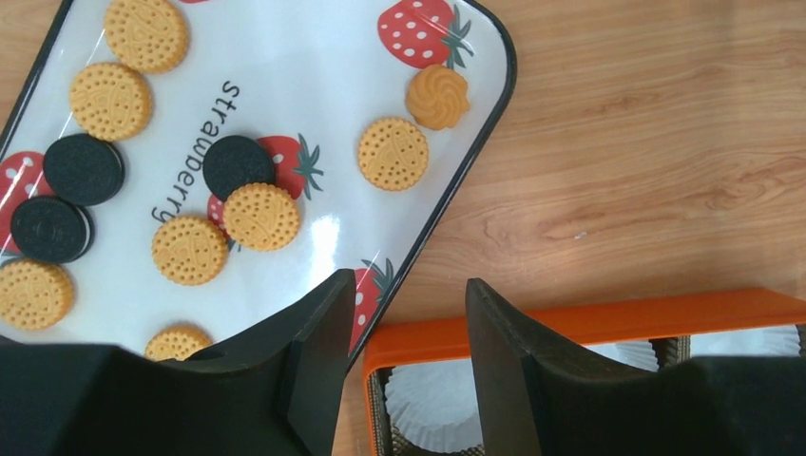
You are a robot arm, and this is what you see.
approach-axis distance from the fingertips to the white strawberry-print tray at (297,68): 17.3 cm
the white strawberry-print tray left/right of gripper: Left
